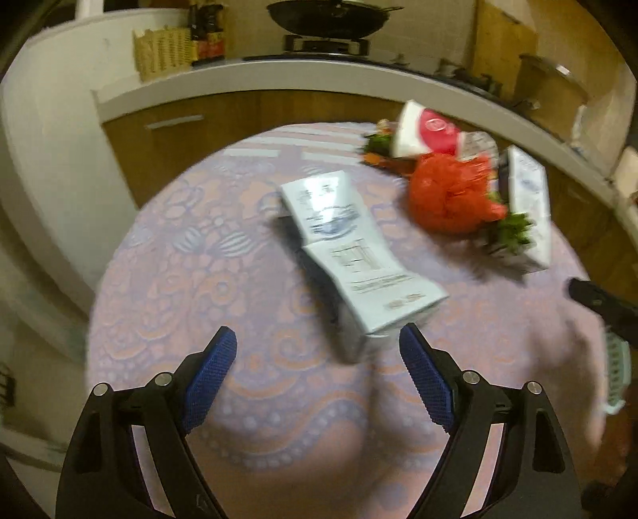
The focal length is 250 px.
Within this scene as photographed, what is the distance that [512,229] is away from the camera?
145 millimetres

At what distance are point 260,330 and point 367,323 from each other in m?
0.07

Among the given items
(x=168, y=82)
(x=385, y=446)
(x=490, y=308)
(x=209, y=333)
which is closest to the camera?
(x=385, y=446)

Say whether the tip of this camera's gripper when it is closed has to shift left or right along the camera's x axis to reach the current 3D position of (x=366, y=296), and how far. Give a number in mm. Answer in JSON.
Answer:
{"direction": "right", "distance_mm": 24}

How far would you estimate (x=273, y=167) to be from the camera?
24.5 centimetres

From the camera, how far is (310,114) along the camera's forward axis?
0.36m

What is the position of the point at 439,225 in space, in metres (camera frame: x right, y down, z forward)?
(0.104, -0.034, 0.191)

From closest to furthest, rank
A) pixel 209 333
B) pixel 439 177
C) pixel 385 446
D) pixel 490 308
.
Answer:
pixel 385 446
pixel 209 333
pixel 490 308
pixel 439 177

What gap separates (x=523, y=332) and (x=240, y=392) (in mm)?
215

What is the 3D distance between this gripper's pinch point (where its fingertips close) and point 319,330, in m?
0.01

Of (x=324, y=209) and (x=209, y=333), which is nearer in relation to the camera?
(x=209, y=333)

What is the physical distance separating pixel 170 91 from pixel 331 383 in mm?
500

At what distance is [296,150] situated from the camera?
0.887ft

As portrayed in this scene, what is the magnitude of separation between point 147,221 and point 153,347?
0.13 m

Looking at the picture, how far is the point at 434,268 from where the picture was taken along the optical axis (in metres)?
0.18

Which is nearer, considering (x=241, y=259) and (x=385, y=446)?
(x=385, y=446)

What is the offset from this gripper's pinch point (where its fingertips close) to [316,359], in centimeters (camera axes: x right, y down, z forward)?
(-0.1, 1.9, 0.0)

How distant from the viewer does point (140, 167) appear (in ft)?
1.42

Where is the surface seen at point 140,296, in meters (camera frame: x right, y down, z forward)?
(-0.128, 0.023, 0.141)

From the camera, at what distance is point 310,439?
4.07 inches

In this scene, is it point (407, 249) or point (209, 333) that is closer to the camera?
point (209, 333)

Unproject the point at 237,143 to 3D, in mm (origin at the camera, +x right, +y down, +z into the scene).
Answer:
(-105, -157, 279)

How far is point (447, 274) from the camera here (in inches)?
6.91

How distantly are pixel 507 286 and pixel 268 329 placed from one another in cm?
20.3

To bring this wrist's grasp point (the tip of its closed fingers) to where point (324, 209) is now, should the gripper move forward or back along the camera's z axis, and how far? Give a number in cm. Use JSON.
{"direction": "forward", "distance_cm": 3.5}

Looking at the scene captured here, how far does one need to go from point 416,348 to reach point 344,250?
7.8 cm

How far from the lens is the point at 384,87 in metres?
0.30
